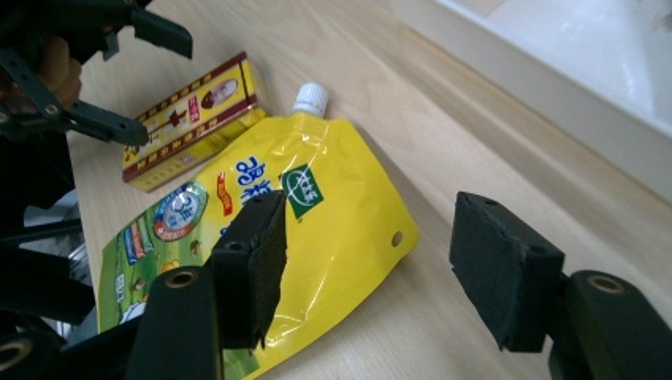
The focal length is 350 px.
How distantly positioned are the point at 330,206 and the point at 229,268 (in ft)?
0.371

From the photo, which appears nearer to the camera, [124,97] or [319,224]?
[319,224]

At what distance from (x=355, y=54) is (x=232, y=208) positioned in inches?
5.33

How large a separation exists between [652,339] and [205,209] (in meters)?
0.209

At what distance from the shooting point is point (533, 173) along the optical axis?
16.3 centimetres

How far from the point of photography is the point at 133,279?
210 millimetres

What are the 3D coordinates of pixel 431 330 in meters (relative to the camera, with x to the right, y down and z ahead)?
(0.044, 0.063, 0.155)

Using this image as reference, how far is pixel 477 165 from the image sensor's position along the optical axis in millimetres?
176

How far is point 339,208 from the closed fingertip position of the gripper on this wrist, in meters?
0.065

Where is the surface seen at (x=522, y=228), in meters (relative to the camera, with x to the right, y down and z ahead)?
(0.043, 0.009, 0.078)

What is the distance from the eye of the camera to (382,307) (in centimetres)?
16.8

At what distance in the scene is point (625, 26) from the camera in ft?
0.566

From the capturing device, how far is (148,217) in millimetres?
231

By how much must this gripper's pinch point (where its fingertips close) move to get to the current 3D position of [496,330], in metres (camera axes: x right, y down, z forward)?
(0.028, 0.024, -0.034)

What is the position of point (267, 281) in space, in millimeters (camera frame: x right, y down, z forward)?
(-16, 21, 79)

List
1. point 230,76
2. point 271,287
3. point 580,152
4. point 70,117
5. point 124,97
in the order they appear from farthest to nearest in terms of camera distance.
point 124,97
point 230,76
point 70,117
point 580,152
point 271,287

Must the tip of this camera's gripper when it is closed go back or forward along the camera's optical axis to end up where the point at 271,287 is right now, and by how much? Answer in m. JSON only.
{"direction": "back", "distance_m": 0.029}

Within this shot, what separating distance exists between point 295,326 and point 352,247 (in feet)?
0.151

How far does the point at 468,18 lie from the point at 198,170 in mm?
204

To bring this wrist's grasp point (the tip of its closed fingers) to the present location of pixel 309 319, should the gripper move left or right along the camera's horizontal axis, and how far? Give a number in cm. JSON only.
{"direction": "left", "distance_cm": 2.1}

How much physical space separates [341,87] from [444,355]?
171mm

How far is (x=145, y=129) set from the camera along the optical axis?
211 mm

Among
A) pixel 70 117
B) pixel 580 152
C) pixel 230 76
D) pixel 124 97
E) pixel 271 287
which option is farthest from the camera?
pixel 124 97

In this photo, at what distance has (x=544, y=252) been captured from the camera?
6.9 centimetres

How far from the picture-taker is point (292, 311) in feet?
0.544

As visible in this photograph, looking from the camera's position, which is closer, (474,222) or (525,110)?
(474,222)
